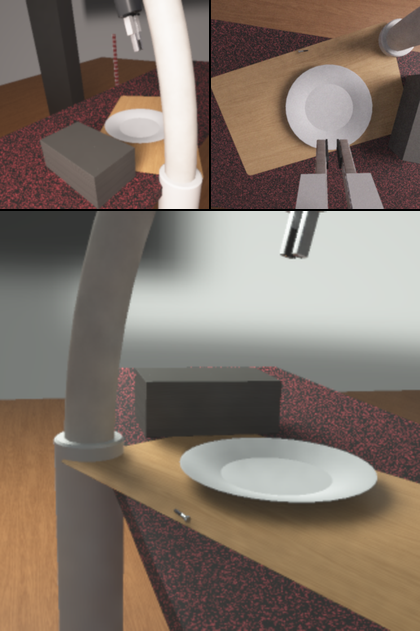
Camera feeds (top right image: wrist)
What's the distance to the spot at pixel column 321, row 37 from the camera position?
(1) 9.2 cm (2) 19.1 cm (3) 39.8 cm (4) 82.8 cm
(3)

Estimate the distance from the camera to the plate located at column 328, row 106.
(1) 41.9 cm (2) 28.1 cm
(1)

Distance from the bolt located at column 303, row 51 to the spot at pixel column 300, row 149?
(1) 27.4 cm (2) 57.9 cm
(1)

